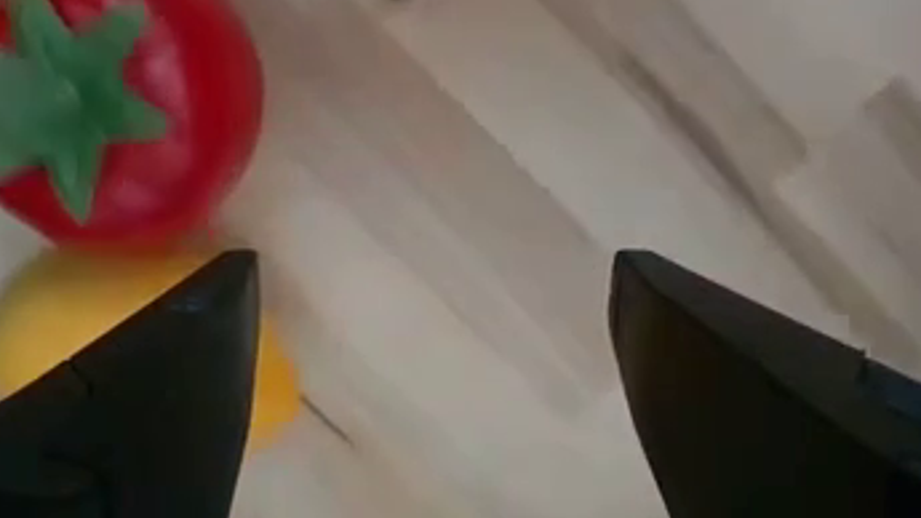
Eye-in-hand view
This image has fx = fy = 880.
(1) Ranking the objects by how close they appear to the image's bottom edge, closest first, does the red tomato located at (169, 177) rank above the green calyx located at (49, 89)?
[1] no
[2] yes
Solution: 2
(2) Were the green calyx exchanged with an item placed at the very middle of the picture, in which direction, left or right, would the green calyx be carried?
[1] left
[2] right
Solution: 2
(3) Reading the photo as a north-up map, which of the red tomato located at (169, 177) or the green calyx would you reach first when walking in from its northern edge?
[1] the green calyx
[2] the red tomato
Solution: 1
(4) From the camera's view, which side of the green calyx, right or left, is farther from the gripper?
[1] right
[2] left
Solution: 2
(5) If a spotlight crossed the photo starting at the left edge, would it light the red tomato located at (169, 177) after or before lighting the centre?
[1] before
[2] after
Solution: 1
